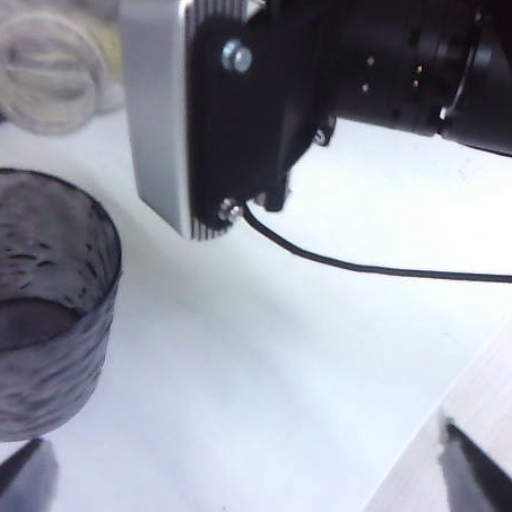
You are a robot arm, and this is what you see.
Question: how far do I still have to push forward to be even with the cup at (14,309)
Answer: 14.7 cm along the approach axis.

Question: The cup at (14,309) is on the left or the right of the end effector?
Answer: Going by the photo, left.

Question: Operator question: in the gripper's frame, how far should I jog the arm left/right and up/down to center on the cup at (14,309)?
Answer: It's 13.5 cm left and 7.8 cm down in the gripper's frame.

